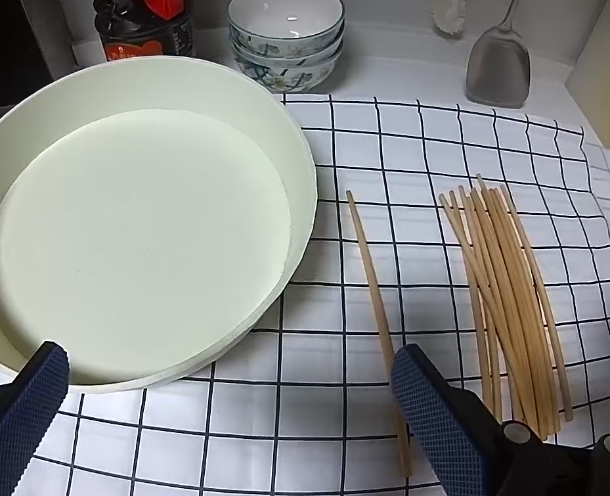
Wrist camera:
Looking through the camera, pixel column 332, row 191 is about 35.5 cm away.
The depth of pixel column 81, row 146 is 32.5 cm.
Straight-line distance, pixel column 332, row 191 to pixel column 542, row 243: 22.1 cm.
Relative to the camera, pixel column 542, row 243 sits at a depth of 35.4 cm.
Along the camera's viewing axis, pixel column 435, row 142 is 38.9 cm out.
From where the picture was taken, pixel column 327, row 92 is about 42.7 cm away.
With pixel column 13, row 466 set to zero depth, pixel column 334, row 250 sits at 26.6 cm.
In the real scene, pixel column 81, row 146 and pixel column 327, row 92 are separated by 26.8 cm, point to point.
